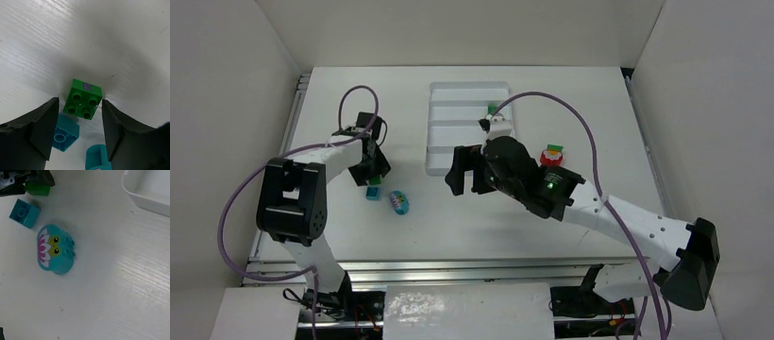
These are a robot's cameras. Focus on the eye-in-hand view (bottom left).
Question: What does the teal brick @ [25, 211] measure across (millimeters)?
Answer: A gripper closing on the teal brick @ [25, 211] needs an opening of about 38 mm.

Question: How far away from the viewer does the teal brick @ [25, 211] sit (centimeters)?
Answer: The distance between the lens and the teal brick @ [25, 211] is 42.0 cm.

